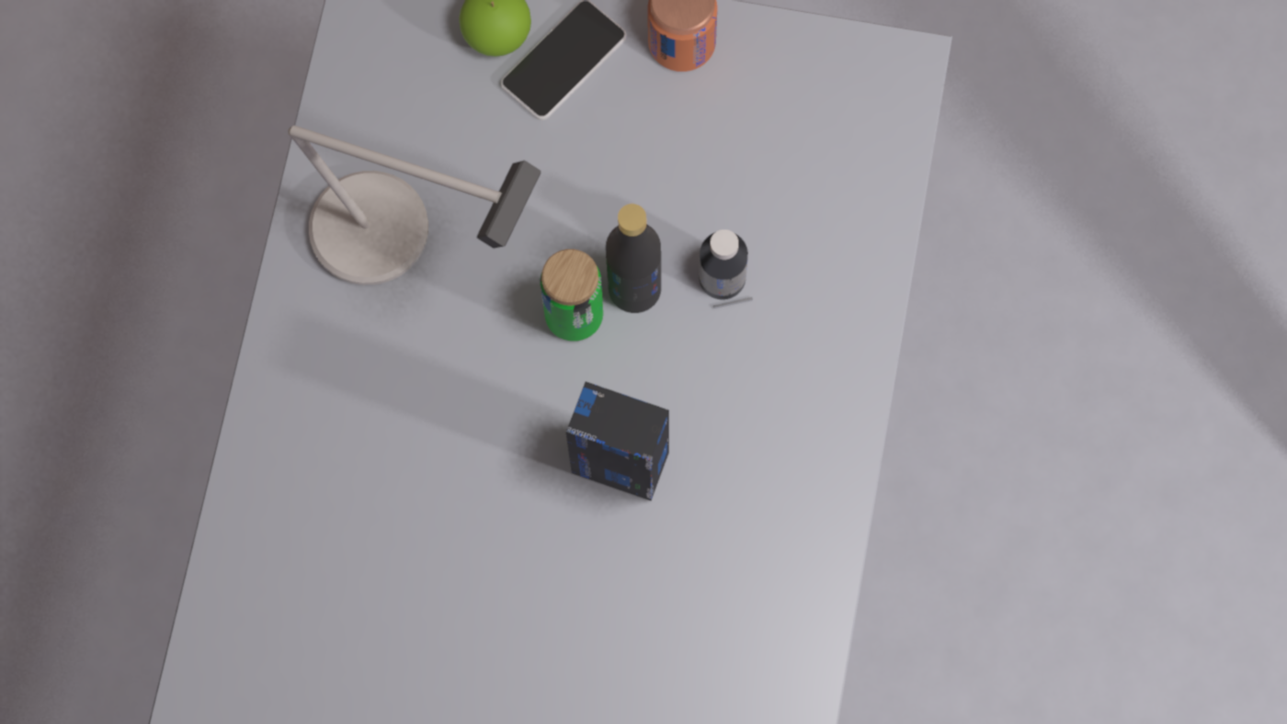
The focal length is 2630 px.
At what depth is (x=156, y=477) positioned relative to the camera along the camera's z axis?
3.73 meters

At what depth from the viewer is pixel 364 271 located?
2950 millimetres

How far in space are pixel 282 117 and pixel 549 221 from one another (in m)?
1.03

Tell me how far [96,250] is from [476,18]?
107.3cm

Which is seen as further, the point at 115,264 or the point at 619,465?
the point at 115,264

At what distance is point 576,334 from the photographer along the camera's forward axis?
291.4cm

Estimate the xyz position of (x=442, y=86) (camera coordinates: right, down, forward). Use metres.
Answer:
(-0.232, -0.317, 3.034)

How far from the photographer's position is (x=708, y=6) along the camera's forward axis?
2.94m

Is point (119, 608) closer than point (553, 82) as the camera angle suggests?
No

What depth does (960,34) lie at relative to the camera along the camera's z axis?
154.49 inches

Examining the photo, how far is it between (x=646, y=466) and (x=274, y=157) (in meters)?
1.32

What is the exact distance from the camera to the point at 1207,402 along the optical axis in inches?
147.75

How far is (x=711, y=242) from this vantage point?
9.355ft

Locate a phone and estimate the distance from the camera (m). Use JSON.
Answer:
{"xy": [563, 59], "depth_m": 3.034}

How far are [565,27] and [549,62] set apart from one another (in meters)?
0.05

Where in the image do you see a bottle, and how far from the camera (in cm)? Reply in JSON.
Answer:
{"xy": [633, 262], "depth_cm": 280.4}

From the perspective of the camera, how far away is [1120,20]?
3928 mm

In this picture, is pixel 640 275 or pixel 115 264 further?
pixel 115 264

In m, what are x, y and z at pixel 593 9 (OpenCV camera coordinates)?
(-0.058, -0.409, 3.052)
